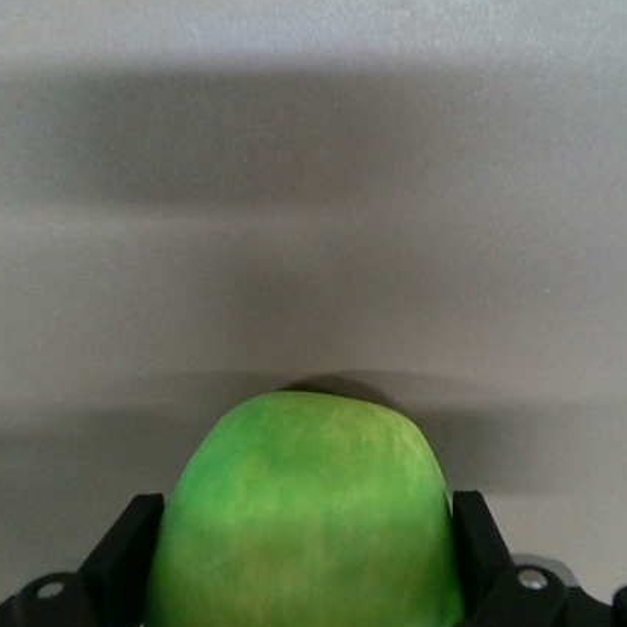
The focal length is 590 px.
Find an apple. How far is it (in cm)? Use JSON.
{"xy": [305, 545], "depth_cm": 11.9}
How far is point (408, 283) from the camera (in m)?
0.15
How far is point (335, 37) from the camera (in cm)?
12.8
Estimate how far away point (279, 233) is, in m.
0.15
